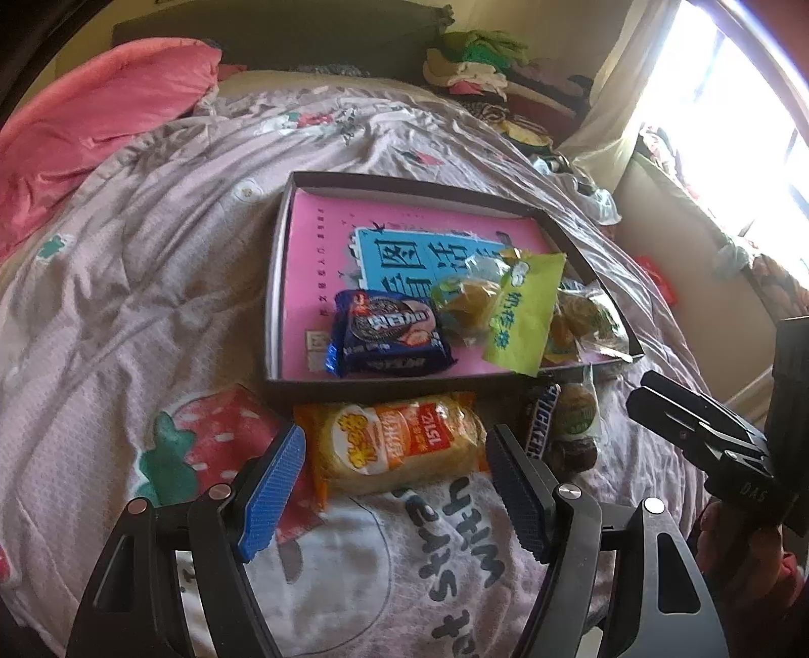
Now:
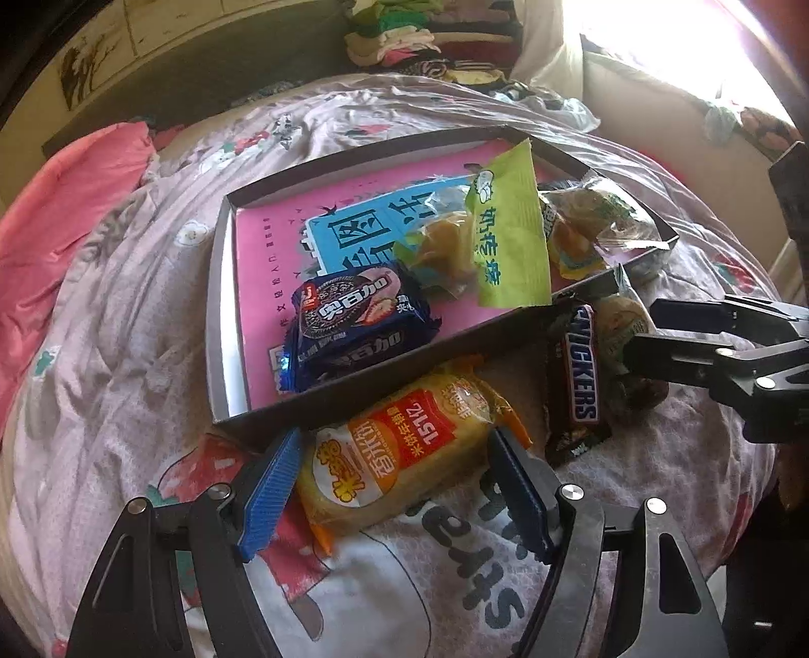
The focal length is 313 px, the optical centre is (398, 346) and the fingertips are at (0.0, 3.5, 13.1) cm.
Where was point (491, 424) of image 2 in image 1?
[476, 447]
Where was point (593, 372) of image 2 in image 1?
[546, 432]
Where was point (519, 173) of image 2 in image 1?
[549, 277]
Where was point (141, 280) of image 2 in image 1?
[186, 214]
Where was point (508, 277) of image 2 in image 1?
[513, 348]
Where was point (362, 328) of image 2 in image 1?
[402, 347]
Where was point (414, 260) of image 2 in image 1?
[443, 305]
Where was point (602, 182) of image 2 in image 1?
[602, 296]
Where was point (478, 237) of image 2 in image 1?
[500, 309]
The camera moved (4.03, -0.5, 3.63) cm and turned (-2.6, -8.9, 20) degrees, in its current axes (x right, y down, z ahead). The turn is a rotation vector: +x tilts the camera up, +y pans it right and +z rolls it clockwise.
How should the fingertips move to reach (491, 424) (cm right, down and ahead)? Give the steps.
In image 1: (476, 447)
Lens distortion: small
Corrected for the turn = (476, 447) rotated by (2.6, 8.9, -20) degrees = (558, 395)
Disparity in x = 558 - 491 = 67 px
Pixels from centre = 558 - 398 = 160 px
Depth = (focal length * move right - pixels from centre * move ahead) / disparity = (313 * 4.03 - 160 * 3.63) / 67 = (1261.39 - 580.8) / 67 = 680.59 / 67 = 10.2 cm
Right of the camera: about 3.2 cm
Down from the camera: about 2.7 cm
From the fingertips = (right, down, depth) - fingertips = (3.2, 2.7, 10.2) - (0.0, 3.5, 13.1) = (3.2, -0.8, -2.9) cm
Would closing now pinch that exact spot? maybe
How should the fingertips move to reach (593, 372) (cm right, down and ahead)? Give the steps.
In image 1: (546, 432)
Lens distortion: significant, but it mostly cancels in the depth
Corrected for the turn = (546, 432) rotated by (2.6, 8.9, -20) degrees = (629, 355)
Disparity in x = 629 - 593 = 36 px
Pixels from centre = 629 - 398 = 231 px
Depth = (focal length * move right - pixels from centre * move ahead) / disparity = (313 * 4.03 - 231 * 3.63) / 36 = (1261.39 - 838.53) / 36 = 422.86 / 36 = 11.7 cm
Right of the camera: about 8.5 cm
Down from the camera: about 1.1 cm
From the fingertips = (right, down, depth) - fingertips = (8.5, 1.1, 11.7) - (0.0, 3.5, 13.1) = (8.5, -2.4, -1.4) cm
Would closing now pinch that exact spot? no
